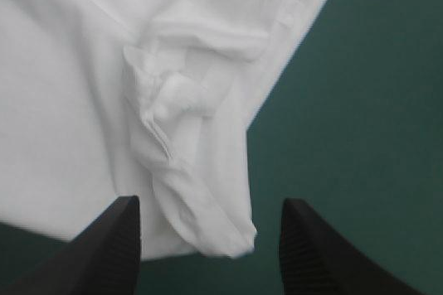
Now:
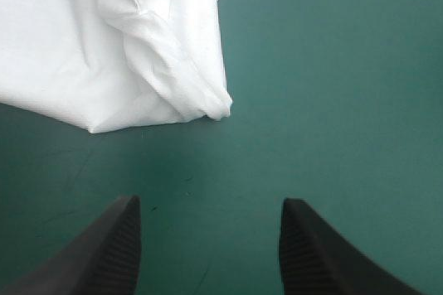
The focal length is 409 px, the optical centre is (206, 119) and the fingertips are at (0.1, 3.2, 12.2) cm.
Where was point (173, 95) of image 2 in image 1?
[199, 242]
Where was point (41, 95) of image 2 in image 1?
[70, 228]
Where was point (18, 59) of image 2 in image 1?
[51, 191]
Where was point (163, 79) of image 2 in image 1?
[189, 226]
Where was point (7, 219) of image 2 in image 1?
out of view
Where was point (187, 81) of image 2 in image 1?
[213, 229]
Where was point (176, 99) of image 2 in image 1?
[201, 244]
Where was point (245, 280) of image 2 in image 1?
out of view
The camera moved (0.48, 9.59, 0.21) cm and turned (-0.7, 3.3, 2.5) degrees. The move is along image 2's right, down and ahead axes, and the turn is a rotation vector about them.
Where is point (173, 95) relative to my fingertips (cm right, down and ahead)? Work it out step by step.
In image 1: (199, 242)
Lens distortion: small
With the camera's turn undone = (199, 242) rotated by (0.7, -3.3, -2.5) degrees = (181, 238)
Parallax in y = 238 − 95 = 143 px
Pixels from centre = 238 − 119 = 119 px
Depth = (focal length × move down − pixels from centre × move ahead) / parallax = (409 × 9.59 − 119 × 0.21) / 143 = (3922.31 − 24.99) / 143 = 3897.32 / 143 = 27.3 cm
Right of the camera = (x − centre x) × depth / focal length = (173 − 206) × 27.3 / 409 = -2.2 cm
Down from the camera = (y − centre y) × depth / focal length = (95 − 119) × 27.3 / 409 = -1.6 cm
From the fingertips = (right, down, depth) − fingertips = (-2.2, -1.6, 27.3) − (0.1, 3.2, 12.2) = (-2.3, -4.8, 15.1) cm
Between the fingers? no
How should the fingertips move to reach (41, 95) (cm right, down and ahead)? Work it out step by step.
In image 1: (70, 228)
Lens distortion: small
With the camera's turn undone = (70, 228) rotated by (0.7, -3.3, -2.5) degrees = (49, 231)
Parallax in y = 231 − 95 = 136 px
Pixels from centre = 231 − 119 = 112 px
Depth = (focal length × move down − pixels from centre × move ahead) / parallax = (409 × 9.59 − 112 × 0.21) / 136 = (3922.31 − 23.52) / 136 = 3898.79 / 136 = 28.7 cm
Right of the camera = (x − centre x) × depth / focal length = (41 − 206) × 28.7 / 409 = -11.6 cm
Down from the camera = (y − centre y) × depth / focal length = (95 − 119) × 28.7 / 409 = -1.7 cm
From the fingertips = (right, down, depth) − fingertips = (-11.6, -1.7, 28.7) − (0.1, 3.2, 12.2) = (-11.7, -4.9, 16.5) cm
Between the fingers? no
